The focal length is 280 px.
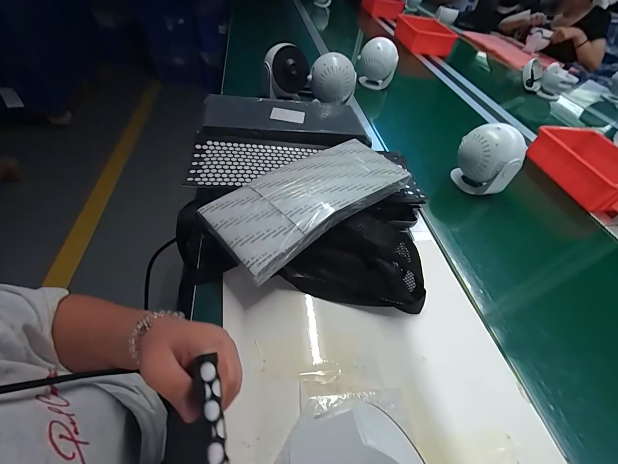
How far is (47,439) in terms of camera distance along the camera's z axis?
0.199 metres

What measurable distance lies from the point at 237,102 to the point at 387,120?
4.577 feet

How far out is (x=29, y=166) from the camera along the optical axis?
144.9cm

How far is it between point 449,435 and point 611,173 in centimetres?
80.7

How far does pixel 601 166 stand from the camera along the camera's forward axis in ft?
2.300

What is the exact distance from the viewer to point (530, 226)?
679 millimetres

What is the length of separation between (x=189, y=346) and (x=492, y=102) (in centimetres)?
189.4

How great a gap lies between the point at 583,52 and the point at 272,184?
5.993 ft

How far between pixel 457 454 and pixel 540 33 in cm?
191.5

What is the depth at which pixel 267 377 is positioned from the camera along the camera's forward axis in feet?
1.023

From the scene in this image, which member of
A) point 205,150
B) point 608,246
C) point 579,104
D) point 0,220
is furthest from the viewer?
point 0,220

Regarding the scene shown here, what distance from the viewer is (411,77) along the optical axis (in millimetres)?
1435

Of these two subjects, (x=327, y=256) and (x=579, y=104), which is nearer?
(x=327, y=256)

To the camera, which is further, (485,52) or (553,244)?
(485,52)

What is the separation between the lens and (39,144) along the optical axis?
4.802ft

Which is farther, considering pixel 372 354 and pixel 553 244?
pixel 553 244

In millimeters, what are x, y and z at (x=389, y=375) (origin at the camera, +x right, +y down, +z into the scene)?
(94, 167, 326)

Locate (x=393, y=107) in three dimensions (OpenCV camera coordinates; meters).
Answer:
(0.501, -0.733, 1.651)

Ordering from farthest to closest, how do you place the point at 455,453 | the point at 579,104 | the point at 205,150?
1. the point at 579,104
2. the point at 205,150
3. the point at 455,453

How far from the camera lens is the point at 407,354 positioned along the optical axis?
349mm

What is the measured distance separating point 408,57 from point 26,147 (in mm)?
1957

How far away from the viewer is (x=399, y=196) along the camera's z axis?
49.6 centimetres

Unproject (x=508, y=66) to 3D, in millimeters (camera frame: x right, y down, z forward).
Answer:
(1054, -870, 1475)
